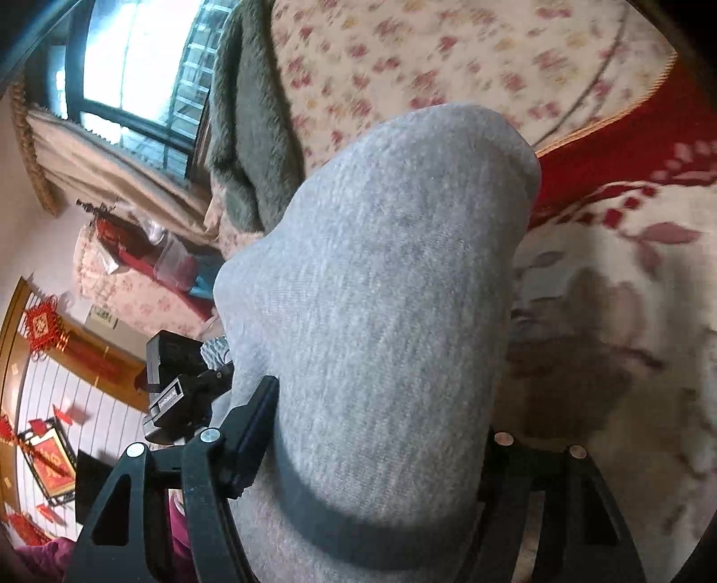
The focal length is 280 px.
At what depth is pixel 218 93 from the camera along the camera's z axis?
399 millimetres

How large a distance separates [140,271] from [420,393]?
1502 millimetres

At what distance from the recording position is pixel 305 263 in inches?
3.83

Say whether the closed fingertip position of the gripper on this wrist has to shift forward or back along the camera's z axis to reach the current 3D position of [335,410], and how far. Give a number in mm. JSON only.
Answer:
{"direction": "back", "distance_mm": 52}

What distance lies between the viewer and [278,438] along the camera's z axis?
0.087m

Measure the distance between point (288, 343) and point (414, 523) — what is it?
0.075 m

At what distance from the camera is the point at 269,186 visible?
0.527 m

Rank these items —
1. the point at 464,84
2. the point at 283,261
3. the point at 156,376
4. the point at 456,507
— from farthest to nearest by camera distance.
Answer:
the point at 464,84, the point at 156,376, the point at 283,261, the point at 456,507

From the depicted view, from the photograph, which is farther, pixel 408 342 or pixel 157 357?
pixel 157 357

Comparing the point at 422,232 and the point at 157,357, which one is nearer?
the point at 422,232

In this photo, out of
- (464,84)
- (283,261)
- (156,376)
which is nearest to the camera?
(283,261)

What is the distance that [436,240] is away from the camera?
0.264 feet

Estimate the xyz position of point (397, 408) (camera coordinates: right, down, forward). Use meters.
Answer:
(0.012, 0.028, 0.072)

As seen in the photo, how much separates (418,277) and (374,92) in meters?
0.411

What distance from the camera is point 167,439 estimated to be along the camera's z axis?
200mm

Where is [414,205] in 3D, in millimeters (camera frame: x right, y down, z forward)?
(19, -33, 82)

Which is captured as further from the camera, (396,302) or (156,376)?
(156,376)

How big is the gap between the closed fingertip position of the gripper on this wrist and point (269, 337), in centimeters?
4.8

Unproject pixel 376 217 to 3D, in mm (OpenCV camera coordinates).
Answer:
(7, -29, 84)

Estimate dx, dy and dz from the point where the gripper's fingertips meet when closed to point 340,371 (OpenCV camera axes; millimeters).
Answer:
(-5, -18, -49)

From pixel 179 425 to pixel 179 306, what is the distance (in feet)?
5.015

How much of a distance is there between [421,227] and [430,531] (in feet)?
0.314

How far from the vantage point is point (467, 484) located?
0.219 feet

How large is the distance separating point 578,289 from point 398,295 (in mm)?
183

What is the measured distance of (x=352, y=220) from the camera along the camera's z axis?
0.288 ft

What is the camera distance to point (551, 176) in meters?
0.239

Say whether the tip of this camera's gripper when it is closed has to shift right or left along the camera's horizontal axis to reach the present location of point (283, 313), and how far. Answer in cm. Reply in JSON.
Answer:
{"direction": "left", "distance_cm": 2.8}
